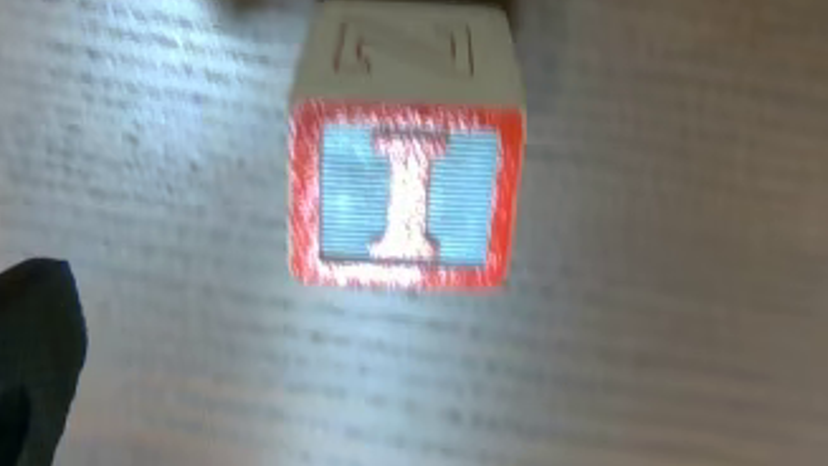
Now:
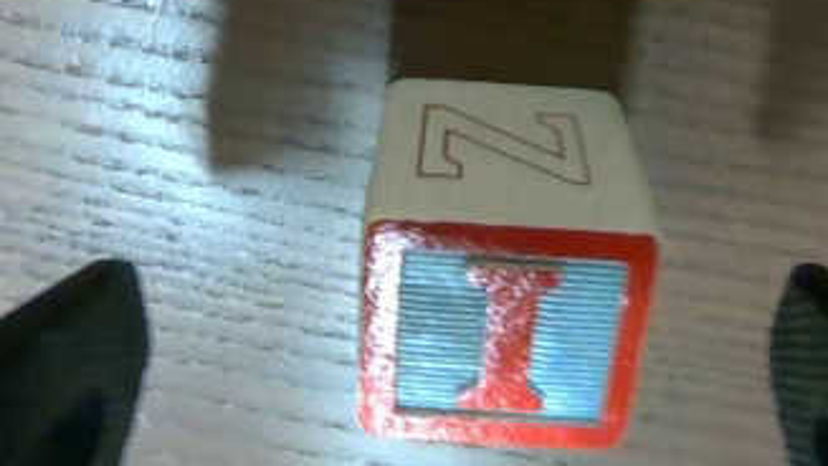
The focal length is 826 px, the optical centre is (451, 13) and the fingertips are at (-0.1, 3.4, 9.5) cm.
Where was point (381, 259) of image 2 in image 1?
[305, 136]
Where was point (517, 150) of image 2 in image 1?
[417, 52]
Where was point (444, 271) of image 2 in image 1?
[356, 144]
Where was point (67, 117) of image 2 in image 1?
[42, 38]
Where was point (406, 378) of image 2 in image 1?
[328, 233]
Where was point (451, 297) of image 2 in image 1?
[362, 165]
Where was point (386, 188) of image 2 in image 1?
[309, 83]
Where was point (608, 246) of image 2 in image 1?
[486, 121]
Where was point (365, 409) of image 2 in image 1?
[296, 259]
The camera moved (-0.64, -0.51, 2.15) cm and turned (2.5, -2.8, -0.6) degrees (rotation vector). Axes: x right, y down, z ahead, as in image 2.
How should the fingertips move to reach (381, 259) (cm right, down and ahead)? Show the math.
In image 1: (305, 136)
Lens distortion: small
With the camera's turn undone = (305, 136) rotated by (-2.5, 2.8, 0.6) degrees = (344, 171)
Shift in y = 171 - 259 = -88 px
Pixels from centre = 171 - 13 = 158 px
Depth = (focal length * move down - pixels from centre * move ahead) / shift = (826 * (-0.51) - 158 * 2.15) / (-88) = (-421.26 - 339.7) / (-88) = -760.96 / (-88) = 8.6 cm
Right of the camera = (x - centre x) * depth / focal length = (381 - 451) * 8.6 / 826 = -0.7 cm
Down from the camera = (y - centre y) * depth / focal length = (259 - 13) * 8.6 / 826 = 2.6 cm
Offset = (right, down, depth) - fingertips = (-0.7, 2.6, 8.6) - (-0.1, 3.4, 9.5) = (-0.6, -0.8, -0.9) cm
Would closing now pinch that exact spot? maybe
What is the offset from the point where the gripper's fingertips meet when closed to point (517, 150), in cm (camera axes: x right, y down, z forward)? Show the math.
In image 1: (417, 52)
Lens distortion: small
With the camera's turn undone = (417, 52) rotated by (-2.5, 2.8, 0.6) degrees = (457, 88)
Shift in y = 88 - 150 = -62 px
Pixels from centre = 88 - 13 = 75 px
Depth = (focal length * move down - pixels from centre * move ahead) / shift = (826 * (-0.51) - 75 * 2.15) / (-62) = (-421.26 - 161.25) / (-62) = -582.51 / (-62) = 9.4 cm
Right of the camera = (x - centre x) * depth / focal length = (517 - 451) * 9.4 / 826 = 0.8 cm
Down from the camera = (y - centre y) * depth / focal length = (150 - 13) * 9.4 / 826 = 1.6 cm
Offset = (right, down, depth) - fingertips = (0.8, 1.6, 9.4) - (-0.1, 3.4, 9.5) = (0.9, -1.8, -0.1) cm
Would closing now pinch that exact spot? maybe
